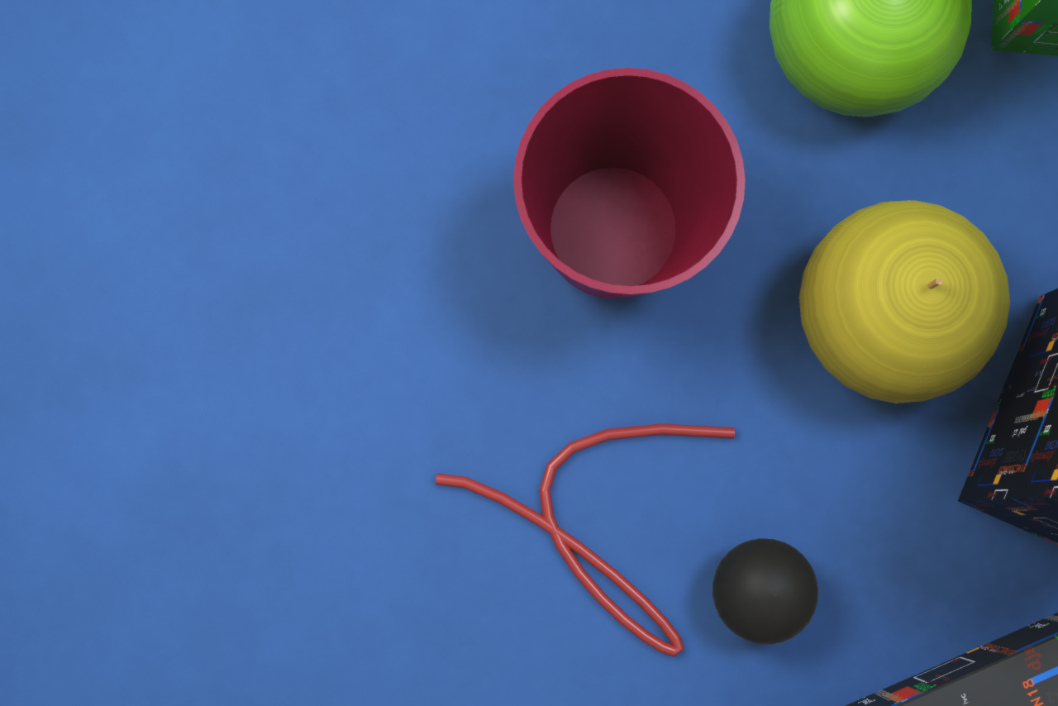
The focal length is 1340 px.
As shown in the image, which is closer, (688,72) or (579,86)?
(579,86)

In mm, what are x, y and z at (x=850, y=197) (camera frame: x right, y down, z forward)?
(142, -69, 592)

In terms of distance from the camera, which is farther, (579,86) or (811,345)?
(811,345)

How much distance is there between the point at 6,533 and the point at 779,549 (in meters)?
0.33

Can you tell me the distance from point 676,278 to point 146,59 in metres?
0.27

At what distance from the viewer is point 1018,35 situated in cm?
58.1

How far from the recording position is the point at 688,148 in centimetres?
53.9

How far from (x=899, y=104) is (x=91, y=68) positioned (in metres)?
0.35

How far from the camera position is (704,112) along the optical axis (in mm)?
507

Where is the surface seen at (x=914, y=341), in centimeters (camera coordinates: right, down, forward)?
(14.7, -0.5, 51.2)

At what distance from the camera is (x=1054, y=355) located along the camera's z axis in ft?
1.76

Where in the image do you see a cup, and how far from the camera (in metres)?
(628, 182), 0.587 metres

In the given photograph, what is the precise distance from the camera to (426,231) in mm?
588

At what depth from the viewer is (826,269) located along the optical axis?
1.739ft

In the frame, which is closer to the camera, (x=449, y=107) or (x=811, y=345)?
(x=811, y=345)

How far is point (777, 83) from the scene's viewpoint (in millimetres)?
598

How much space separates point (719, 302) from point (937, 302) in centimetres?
10.5

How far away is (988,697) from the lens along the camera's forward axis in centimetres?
52.9
